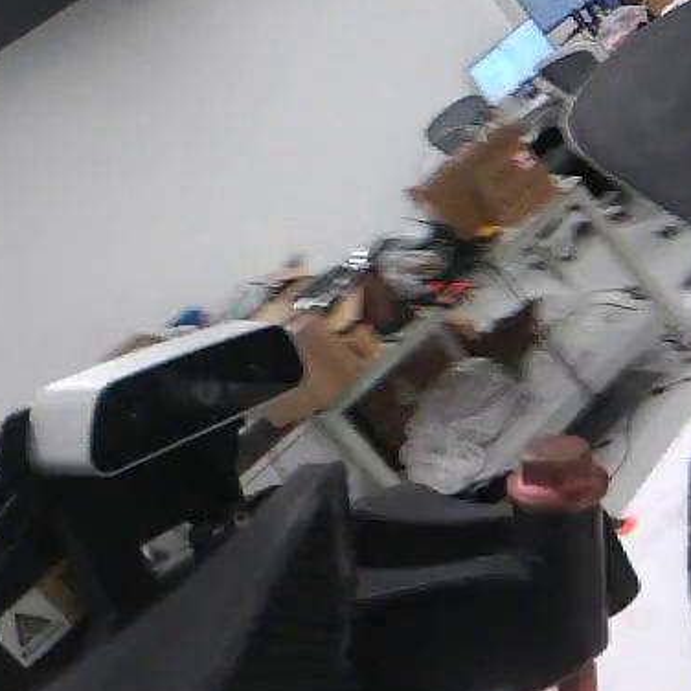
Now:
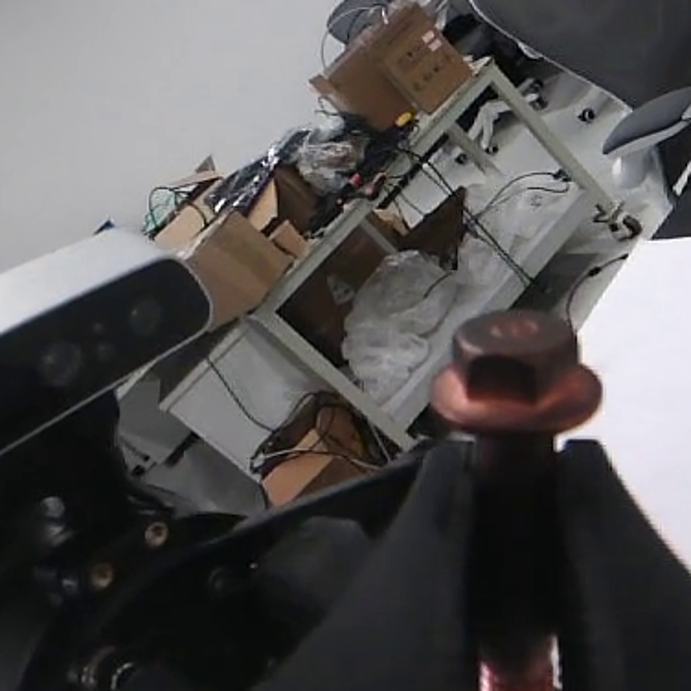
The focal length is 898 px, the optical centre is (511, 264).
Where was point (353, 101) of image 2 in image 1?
[443, 212]
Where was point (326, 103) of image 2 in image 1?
[417, 212]
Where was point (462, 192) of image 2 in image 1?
[535, 303]
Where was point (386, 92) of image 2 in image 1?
[476, 206]
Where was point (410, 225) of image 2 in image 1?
[481, 330]
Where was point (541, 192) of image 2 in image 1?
[613, 308]
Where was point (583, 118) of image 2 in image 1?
[664, 234]
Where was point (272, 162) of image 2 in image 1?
[358, 265]
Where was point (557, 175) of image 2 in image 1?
[632, 292]
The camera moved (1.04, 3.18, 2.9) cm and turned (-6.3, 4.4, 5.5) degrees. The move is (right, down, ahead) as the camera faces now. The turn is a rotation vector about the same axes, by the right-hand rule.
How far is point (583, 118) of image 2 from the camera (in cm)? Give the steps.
Match in image 1: (664, 234)
Lens distortion: small
With the camera's turn undone = (664, 234) rotated by (6.3, -4.4, -5.5) degrees = (587, 124)
Parallax in y = 124 - 118 = 6 px, too small to triangulate
Estimated depth ~ 301.6 cm
